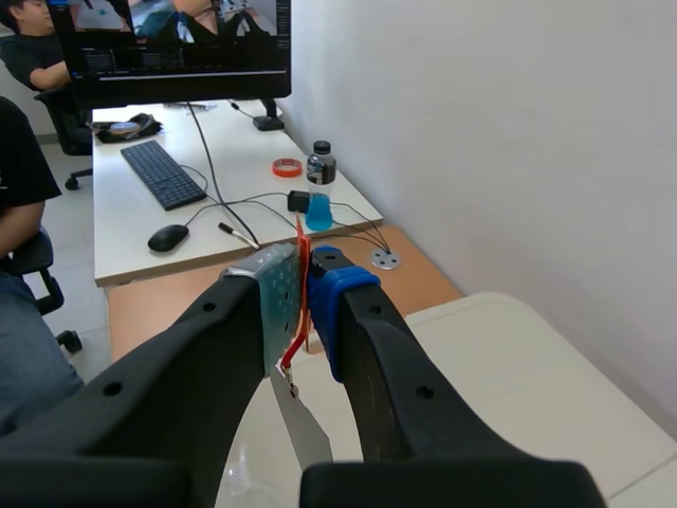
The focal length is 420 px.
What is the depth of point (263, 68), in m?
1.237
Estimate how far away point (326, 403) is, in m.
0.442
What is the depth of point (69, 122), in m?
2.114
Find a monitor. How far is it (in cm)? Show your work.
Pixel: (175, 48)
Edge pixels: (63, 55), (290, 55)
Size in the image = 290 - 63 = 227 px
Physical size ≈ 59.4 cm
Depth = focal length * physical size / size in the image = 420 * 59.4 / 227 = 109.9 cm
